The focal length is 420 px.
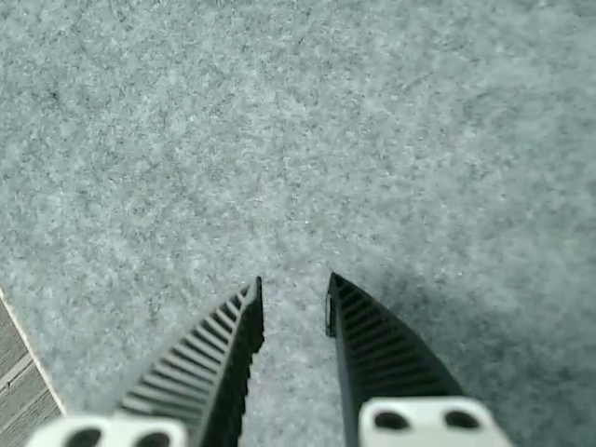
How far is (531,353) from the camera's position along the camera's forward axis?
13.1 centimetres

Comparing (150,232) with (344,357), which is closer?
(344,357)

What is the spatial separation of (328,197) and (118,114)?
105mm

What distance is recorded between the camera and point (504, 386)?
13.2cm

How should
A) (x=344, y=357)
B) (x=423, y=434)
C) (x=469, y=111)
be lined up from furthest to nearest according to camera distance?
(x=469, y=111) > (x=344, y=357) > (x=423, y=434)

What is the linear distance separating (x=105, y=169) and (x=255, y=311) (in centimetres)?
11.1

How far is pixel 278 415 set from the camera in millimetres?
147

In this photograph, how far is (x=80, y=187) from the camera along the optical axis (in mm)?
187

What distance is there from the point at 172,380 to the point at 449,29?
0.496 feet

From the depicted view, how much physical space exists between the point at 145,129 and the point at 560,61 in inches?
6.39

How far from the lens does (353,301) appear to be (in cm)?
11.5

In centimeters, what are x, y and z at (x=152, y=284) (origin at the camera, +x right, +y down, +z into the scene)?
(-5.8, 2.4, 16.9)

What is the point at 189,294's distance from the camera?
164 mm

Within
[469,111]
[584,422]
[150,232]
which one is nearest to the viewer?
[584,422]

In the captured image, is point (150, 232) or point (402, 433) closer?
point (402, 433)

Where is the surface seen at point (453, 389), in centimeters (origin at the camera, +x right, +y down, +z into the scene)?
(3.0, 3.1, 8.1)

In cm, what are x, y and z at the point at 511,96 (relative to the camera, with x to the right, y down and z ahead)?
(7.5, -4.5, 14.7)

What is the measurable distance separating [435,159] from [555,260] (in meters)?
0.050

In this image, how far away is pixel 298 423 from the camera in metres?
0.145

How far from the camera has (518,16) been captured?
15.2cm

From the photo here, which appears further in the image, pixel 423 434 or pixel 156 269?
pixel 156 269

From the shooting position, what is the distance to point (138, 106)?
187mm

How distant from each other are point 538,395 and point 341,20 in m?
0.151
